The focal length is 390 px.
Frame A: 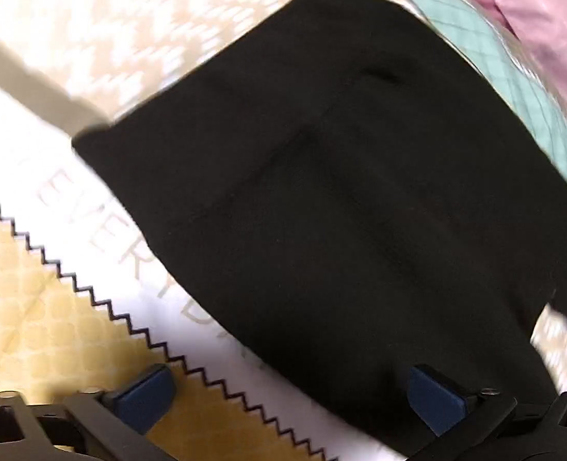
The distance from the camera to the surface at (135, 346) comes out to 13.3 cm.
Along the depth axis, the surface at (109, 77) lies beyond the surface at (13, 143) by 3.2 cm.
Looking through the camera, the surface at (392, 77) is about 24.2 cm away.
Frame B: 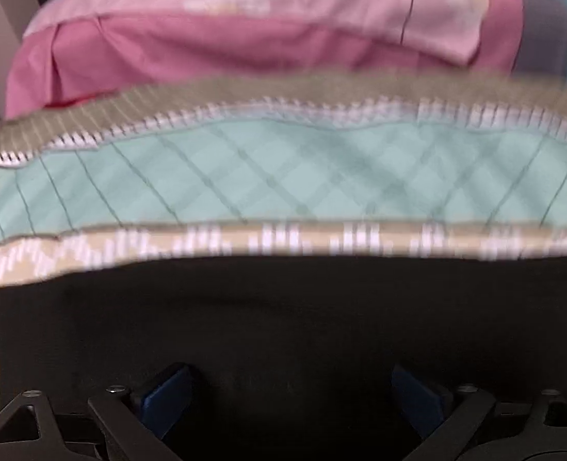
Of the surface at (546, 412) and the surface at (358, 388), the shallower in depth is the surface at (546, 412).
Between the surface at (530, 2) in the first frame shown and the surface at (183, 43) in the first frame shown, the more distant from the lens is the surface at (530, 2) in the first frame shown.
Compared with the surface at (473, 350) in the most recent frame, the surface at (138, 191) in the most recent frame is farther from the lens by 6.9 cm.
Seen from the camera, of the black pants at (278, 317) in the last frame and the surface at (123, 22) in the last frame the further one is the surface at (123, 22) in the last frame.
